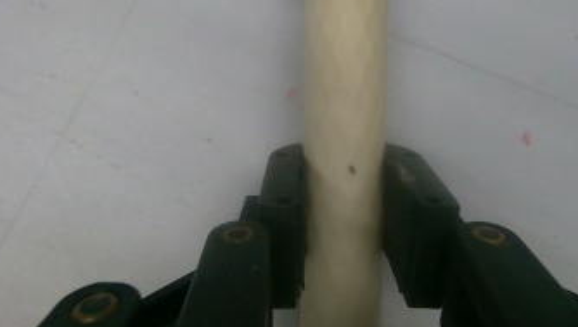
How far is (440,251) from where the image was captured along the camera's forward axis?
7.4 centimetres

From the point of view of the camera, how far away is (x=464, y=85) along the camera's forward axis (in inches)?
4.82

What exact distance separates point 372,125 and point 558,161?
7.5 cm

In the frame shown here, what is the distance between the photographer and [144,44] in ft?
0.42

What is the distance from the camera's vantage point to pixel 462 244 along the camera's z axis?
0.07 metres

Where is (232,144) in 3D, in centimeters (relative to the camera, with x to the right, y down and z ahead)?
(-1.8, -0.6, 12.0)

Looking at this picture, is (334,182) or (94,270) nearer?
(334,182)

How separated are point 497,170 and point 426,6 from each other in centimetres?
6.1

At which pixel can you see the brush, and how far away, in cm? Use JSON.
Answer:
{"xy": [343, 89], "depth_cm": 8.6}

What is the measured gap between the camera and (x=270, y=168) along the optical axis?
89mm

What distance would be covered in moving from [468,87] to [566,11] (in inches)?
1.88

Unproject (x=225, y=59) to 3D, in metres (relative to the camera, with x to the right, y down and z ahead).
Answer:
(-0.021, -0.034, 0.126)

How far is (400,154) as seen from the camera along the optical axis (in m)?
0.09

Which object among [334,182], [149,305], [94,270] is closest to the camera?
[149,305]

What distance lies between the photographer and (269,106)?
122mm

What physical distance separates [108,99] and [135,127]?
0.01 m

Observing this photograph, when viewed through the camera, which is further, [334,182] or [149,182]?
[149,182]

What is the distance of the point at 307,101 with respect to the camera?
9.1cm
